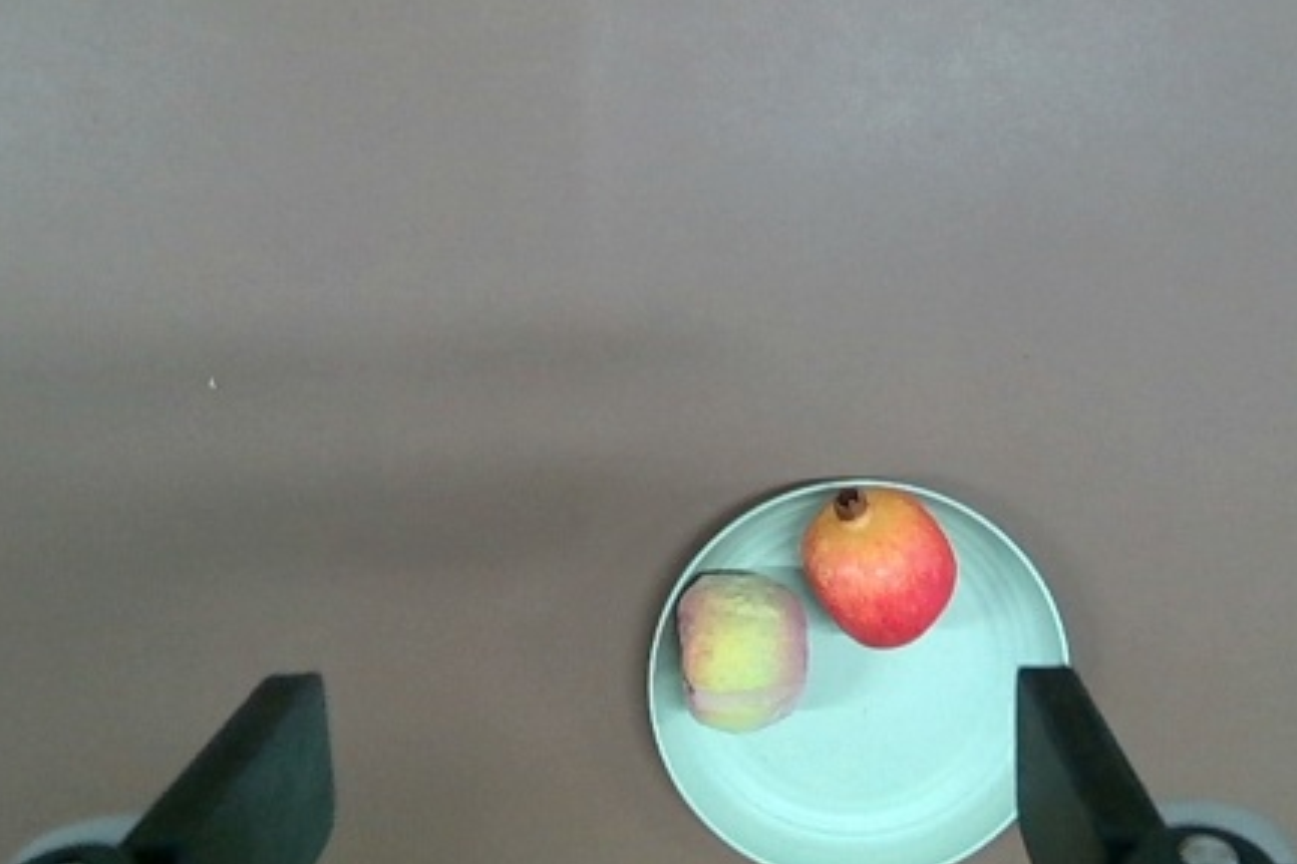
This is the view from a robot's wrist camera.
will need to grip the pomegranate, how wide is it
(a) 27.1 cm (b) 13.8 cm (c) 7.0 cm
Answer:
(c) 7.0 cm
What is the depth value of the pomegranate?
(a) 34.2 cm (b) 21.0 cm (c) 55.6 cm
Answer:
(c) 55.6 cm
